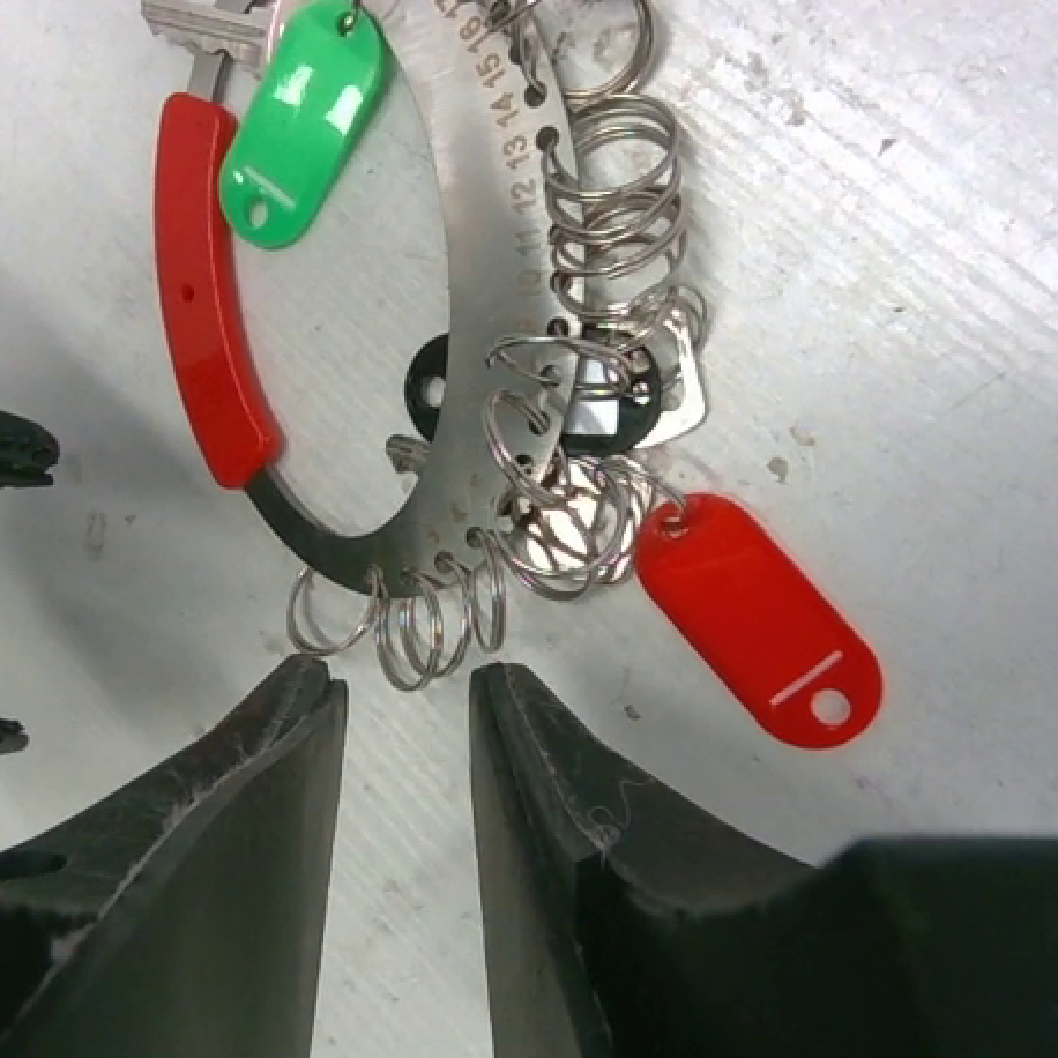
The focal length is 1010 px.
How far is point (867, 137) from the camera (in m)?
0.153
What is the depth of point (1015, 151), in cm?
14.4
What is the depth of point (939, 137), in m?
0.148
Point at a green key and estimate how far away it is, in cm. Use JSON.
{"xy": [324, 75], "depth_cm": 18.8}
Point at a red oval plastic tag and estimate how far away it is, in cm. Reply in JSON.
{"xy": [733, 590], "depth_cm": 16.8}
